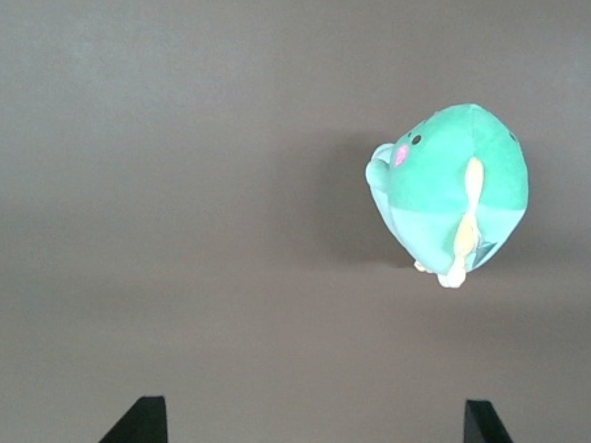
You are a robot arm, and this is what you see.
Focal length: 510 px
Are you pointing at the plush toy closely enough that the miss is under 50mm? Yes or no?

no

